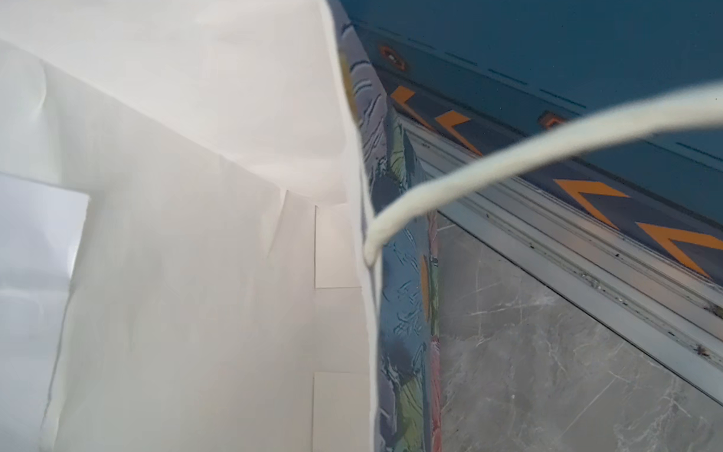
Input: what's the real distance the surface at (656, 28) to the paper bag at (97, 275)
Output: around 9.4 inches
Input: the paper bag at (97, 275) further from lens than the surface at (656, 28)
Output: no
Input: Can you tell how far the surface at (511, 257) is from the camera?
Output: around 15.7 inches
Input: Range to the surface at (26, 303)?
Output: around 4.9 inches
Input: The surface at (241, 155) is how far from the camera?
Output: around 7.7 inches
